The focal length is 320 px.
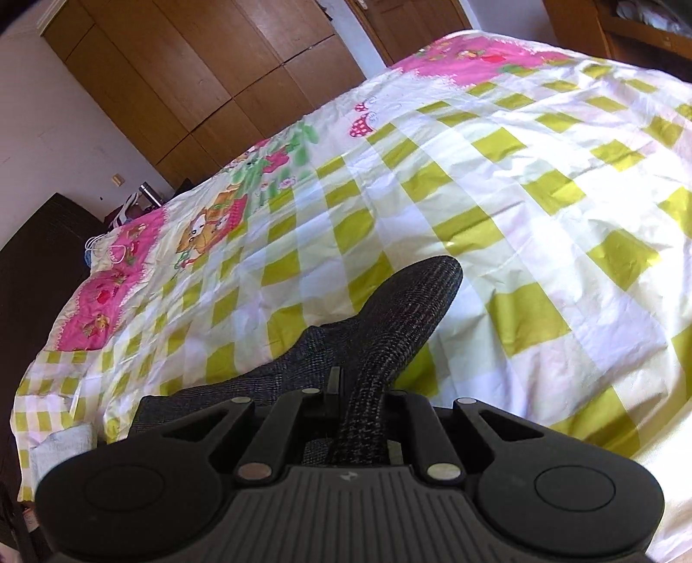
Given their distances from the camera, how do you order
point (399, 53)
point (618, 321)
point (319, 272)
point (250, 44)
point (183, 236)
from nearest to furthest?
point (618, 321) < point (319, 272) < point (183, 236) < point (250, 44) < point (399, 53)

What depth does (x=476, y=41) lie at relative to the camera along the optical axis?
2.410ft

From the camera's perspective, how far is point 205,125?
1916 millimetres

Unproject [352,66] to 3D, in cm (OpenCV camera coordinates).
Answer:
(2.2, -162.1, 180.9)

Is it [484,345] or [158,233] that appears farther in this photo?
[158,233]

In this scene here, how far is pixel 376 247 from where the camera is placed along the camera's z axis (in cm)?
35.0

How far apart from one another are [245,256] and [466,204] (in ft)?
1.177

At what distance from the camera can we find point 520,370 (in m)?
0.191

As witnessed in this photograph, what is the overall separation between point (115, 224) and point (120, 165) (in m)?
0.723

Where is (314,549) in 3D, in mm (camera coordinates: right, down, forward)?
(-5, 38, 38)

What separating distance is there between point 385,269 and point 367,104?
0.596 metres

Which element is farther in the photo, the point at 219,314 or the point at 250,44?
the point at 250,44

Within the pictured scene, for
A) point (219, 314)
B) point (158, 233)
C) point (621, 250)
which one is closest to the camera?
point (621, 250)

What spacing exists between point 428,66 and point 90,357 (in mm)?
1288

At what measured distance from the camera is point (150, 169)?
79.01 inches

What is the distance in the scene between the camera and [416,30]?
78.33 inches

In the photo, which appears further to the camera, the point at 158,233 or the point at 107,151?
the point at 107,151

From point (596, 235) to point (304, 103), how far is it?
224.0 centimetres

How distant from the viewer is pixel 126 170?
69.12 inches

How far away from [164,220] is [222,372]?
1.067m

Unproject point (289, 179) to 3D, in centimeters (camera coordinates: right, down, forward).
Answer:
(-12.3, -25.1, 62.8)

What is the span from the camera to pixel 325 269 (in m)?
0.384

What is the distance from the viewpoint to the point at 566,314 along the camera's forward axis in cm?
19.7
